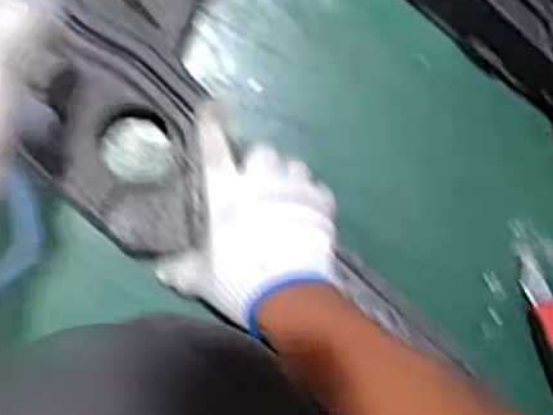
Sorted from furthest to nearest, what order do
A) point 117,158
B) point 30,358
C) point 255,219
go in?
point 117,158 → point 255,219 → point 30,358

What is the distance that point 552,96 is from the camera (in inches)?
29.32

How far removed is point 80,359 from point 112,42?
35.9cm

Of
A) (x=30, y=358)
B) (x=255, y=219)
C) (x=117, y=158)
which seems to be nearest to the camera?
(x=30, y=358)

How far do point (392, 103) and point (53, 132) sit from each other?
0.959 feet

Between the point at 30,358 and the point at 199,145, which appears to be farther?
the point at 199,145

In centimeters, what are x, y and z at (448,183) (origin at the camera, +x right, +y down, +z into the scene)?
(14.9, -2.0, 75.6)

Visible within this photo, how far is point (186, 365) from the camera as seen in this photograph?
0.353 meters

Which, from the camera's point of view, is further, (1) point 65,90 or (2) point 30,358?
(1) point 65,90

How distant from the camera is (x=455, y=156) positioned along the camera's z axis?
75.2cm

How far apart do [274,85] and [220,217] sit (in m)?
0.169

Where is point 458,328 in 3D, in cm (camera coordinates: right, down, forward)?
(15.9, 10.7, 75.8)

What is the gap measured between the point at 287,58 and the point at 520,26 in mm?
192

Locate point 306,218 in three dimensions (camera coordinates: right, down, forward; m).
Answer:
(0.022, 0.008, 0.644)

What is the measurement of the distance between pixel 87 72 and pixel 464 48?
321 mm

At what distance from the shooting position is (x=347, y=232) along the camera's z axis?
30.40 inches

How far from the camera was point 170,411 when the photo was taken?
34.7 centimetres

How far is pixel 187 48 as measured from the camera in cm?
73.1

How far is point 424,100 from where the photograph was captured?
29.24 inches

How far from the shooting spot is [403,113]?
74.7 centimetres

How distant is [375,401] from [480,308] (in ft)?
0.922

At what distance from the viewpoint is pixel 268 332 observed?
0.577 metres

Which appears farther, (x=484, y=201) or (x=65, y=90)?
(x=484, y=201)
